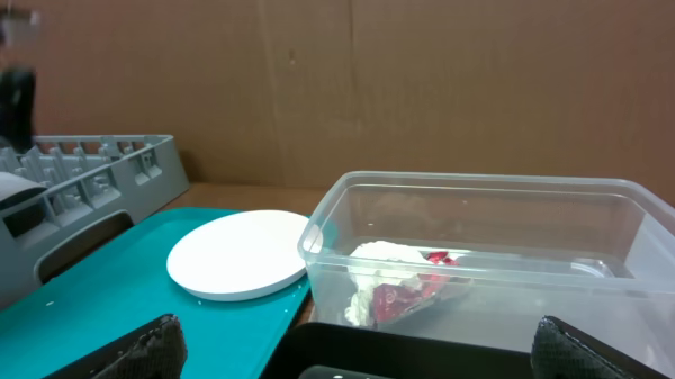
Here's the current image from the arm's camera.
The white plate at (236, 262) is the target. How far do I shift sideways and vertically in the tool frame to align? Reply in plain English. The sideways and vertical offset from the gripper's axis to the white plate at (236, 262) is 149 mm to the left and 183 mm down.
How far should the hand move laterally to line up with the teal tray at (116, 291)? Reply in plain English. 278 mm to the left or so.
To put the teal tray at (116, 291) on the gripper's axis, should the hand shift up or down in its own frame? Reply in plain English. In gripper coordinates, the vertical direction toward the teal tray at (116, 291) is down.
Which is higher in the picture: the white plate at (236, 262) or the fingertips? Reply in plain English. The white plate at (236, 262) is higher in the picture.
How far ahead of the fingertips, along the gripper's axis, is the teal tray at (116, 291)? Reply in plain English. About 261 mm.
